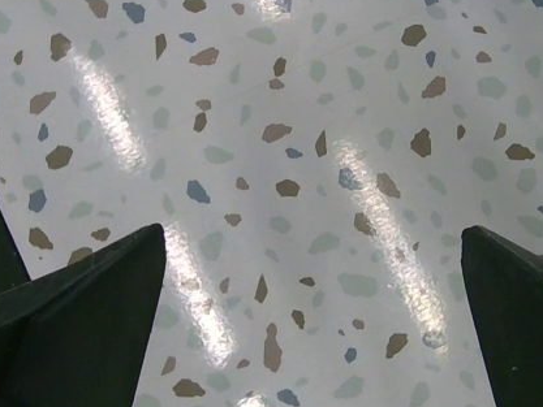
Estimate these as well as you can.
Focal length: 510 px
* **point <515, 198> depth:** 0.341 m
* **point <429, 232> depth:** 0.343 m
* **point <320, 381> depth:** 0.343 m
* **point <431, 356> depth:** 0.340 m
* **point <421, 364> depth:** 0.340 m
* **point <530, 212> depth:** 0.340 m
